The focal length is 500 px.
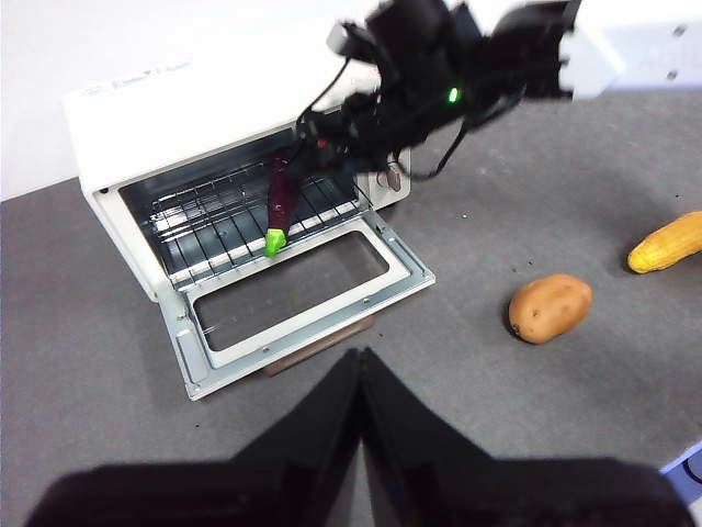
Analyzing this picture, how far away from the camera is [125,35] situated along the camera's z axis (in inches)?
28.76

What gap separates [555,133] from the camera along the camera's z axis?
79.9cm

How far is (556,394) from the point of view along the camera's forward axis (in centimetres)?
51.1

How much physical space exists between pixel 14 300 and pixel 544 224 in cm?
70.9

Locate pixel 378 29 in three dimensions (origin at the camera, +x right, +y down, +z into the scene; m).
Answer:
(0.015, -0.181, 0.385)

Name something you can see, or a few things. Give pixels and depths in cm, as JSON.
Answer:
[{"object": "eggplant", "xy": [280, 199], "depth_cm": 57.1}]

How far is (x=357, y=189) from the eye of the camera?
0.646 metres

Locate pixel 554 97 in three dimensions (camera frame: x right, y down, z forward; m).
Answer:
(0.148, -0.127, 0.381)

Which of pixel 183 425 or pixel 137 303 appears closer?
pixel 183 425

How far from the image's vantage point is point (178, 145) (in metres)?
0.501

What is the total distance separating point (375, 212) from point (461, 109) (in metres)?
0.258

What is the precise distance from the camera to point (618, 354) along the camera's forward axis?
0.535 metres

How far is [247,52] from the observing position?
62.6cm

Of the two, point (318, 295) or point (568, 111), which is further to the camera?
point (568, 111)

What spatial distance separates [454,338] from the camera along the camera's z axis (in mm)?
564

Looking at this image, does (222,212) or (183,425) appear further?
(222,212)

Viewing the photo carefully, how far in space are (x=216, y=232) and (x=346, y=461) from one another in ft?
1.923

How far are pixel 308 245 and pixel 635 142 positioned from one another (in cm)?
53.1
